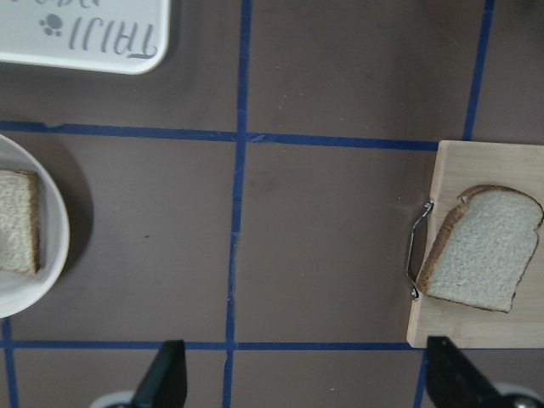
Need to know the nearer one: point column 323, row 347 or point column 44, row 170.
point column 44, row 170
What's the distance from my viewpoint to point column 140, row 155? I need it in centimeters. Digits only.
39.8
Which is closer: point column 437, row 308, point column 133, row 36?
point column 133, row 36
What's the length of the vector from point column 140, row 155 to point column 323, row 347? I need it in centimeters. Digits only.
29.8
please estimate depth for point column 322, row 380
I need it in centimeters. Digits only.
47.6
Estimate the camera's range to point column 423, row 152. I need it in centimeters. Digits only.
41.9
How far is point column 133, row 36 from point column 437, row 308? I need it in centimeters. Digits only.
42.7
